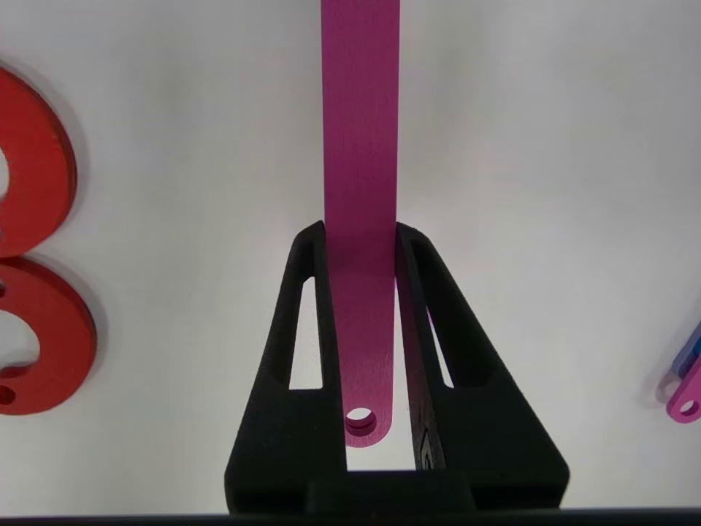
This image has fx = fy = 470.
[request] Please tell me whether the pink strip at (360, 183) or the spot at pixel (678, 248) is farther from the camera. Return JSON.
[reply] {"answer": "spot at pixel (678, 248)"}
